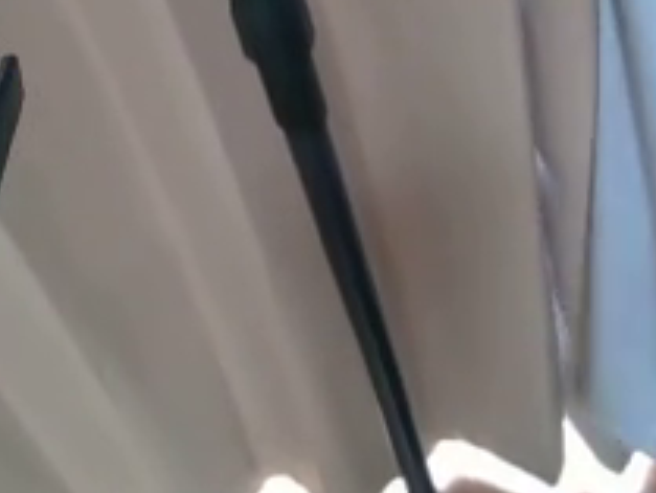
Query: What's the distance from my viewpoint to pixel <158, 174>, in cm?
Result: 77.7 cm
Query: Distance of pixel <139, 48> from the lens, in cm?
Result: 66.8 cm
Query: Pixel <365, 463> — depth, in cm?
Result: 111.2 cm
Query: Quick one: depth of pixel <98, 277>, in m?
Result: 0.823 m
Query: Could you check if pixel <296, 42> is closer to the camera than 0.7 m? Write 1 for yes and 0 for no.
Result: 1
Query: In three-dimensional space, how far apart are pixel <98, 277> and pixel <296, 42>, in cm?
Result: 41.5 cm
